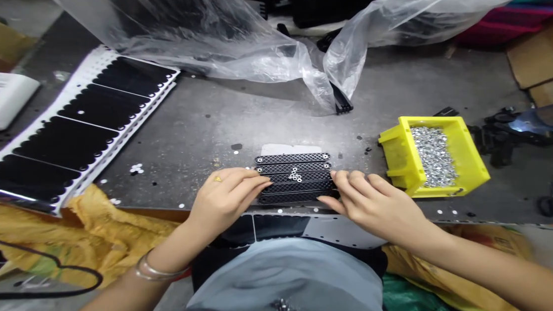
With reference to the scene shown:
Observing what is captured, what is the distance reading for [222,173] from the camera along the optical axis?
0.724 feet

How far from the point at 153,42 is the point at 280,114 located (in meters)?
0.336

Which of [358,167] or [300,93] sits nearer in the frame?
[358,167]

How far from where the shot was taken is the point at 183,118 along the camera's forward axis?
33.2 centimetres

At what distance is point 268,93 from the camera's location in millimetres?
350

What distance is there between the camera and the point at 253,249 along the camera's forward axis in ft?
1.106

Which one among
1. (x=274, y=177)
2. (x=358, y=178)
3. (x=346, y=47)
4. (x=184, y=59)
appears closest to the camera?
(x=358, y=178)

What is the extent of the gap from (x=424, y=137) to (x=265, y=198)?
32.1cm

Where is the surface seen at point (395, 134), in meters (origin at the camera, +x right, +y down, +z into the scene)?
(0.221, -0.051, 0.277)

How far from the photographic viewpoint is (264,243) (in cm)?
34.7

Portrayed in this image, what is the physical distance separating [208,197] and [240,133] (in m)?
0.176

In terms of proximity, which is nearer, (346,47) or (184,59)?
(346,47)

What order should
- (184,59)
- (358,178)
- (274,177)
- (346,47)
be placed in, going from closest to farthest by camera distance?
1. (358,178)
2. (274,177)
3. (346,47)
4. (184,59)

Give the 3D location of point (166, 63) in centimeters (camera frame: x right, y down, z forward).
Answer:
(-22.6, -25.0, 32.9)

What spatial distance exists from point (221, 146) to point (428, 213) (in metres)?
0.431

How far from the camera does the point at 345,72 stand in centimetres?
33.3

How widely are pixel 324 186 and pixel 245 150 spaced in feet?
0.561

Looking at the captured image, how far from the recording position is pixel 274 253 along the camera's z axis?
31.5 cm

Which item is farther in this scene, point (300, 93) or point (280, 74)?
point (300, 93)

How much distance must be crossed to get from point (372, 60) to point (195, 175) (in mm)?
552

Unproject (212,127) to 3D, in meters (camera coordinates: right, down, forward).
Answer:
(-0.130, -0.075, 0.328)

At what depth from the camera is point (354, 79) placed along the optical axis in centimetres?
34.5

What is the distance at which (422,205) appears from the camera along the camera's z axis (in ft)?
0.968
